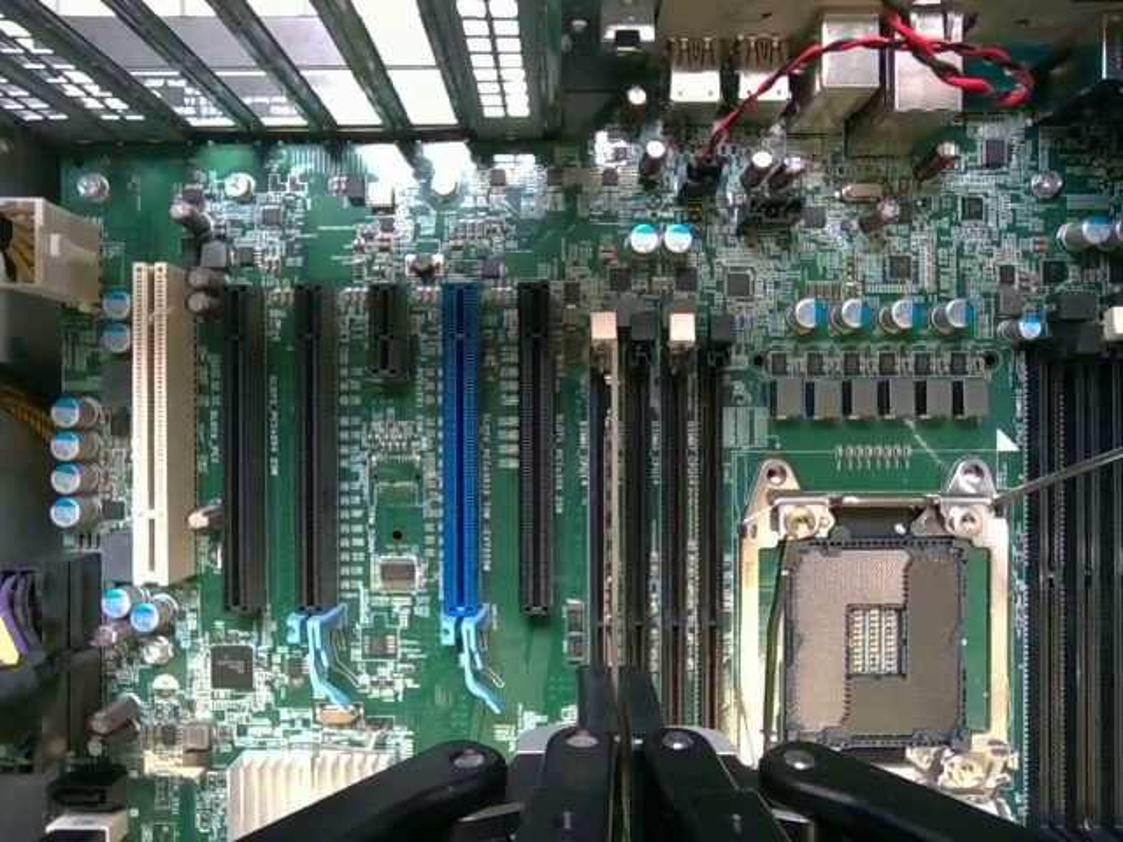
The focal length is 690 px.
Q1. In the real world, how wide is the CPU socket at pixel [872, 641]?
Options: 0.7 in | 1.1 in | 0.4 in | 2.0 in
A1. 2.0 in

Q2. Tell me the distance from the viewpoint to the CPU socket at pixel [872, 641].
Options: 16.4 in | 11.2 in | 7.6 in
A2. 7.6 in

